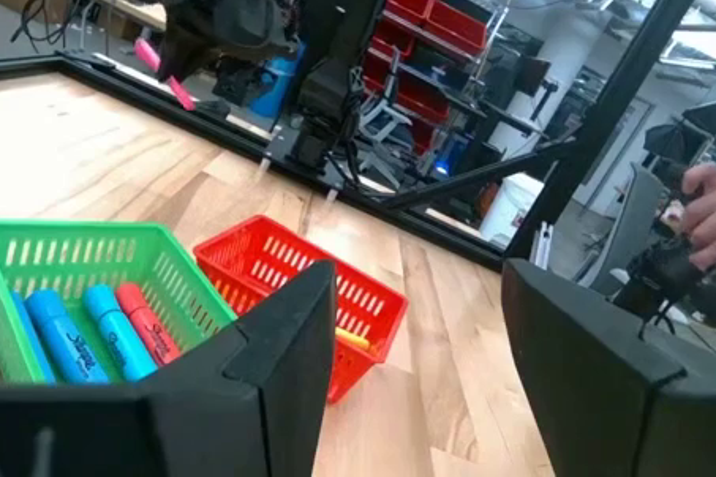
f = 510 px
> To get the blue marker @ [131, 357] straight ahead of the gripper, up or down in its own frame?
down
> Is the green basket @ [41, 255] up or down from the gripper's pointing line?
down
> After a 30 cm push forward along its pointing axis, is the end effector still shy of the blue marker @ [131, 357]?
nope
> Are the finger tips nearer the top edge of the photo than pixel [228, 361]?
yep
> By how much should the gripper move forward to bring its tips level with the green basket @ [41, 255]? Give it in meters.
0.178 m
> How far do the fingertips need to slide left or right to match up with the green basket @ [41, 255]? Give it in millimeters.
left: 212 mm
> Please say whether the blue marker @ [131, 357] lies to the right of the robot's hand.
nope
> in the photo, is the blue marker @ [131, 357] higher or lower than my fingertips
lower
